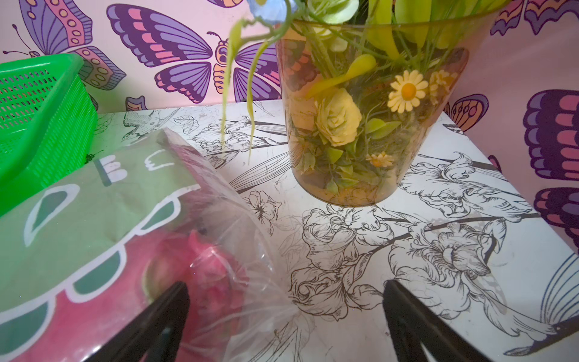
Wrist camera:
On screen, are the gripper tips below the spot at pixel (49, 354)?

No.

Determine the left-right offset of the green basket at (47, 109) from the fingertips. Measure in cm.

Lining my fingers up with the green basket at (47, 109) takes a sideways move of 27.5 cm left.

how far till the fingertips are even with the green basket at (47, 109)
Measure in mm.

The approach depth from the fingertips to the green basket at (47, 109) is about 176 mm.

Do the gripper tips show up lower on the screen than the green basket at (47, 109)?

Yes.

